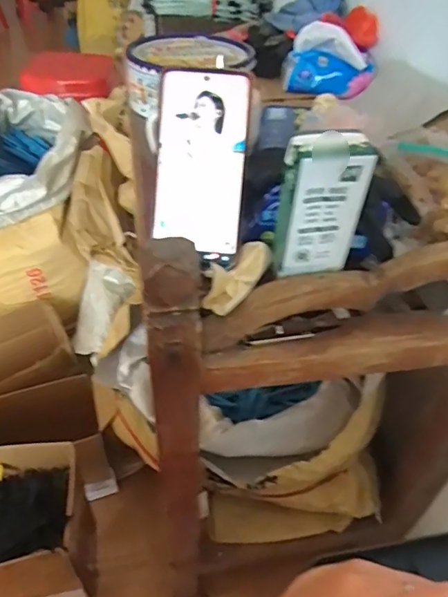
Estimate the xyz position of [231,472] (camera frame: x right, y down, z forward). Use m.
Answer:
(0.010, 0.219, 0.594)

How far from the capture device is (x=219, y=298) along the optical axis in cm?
39.8

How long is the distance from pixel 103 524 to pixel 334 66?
3.261ft

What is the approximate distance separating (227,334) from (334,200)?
14.3 centimetres

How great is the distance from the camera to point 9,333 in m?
1.086

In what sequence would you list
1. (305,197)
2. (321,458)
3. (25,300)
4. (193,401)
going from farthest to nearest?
(25,300) > (321,458) > (193,401) > (305,197)

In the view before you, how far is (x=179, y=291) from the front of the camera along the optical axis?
34.9 centimetres

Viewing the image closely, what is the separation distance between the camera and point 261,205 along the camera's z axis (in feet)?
1.384

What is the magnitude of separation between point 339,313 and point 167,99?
0.837 ft

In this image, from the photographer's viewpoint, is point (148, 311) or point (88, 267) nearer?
point (148, 311)

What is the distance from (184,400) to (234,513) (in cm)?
41.6

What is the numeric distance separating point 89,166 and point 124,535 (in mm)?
786

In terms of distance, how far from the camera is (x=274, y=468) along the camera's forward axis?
58.5 centimetres

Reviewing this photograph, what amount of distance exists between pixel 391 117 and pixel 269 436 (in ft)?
1.575

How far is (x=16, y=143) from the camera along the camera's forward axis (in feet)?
3.984

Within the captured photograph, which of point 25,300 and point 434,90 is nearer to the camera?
point 434,90

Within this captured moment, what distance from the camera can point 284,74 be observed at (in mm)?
815

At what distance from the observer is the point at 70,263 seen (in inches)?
43.22

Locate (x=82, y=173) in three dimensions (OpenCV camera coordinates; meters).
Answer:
(-0.310, -0.274, 1.036)

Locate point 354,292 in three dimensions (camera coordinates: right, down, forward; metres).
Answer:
(0.111, -0.005, 0.403)

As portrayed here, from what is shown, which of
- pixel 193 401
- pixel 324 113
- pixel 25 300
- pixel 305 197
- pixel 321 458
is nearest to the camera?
pixel 305 197

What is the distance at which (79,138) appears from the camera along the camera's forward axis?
1.061 metres

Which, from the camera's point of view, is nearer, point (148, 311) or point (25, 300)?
point (148, 311)
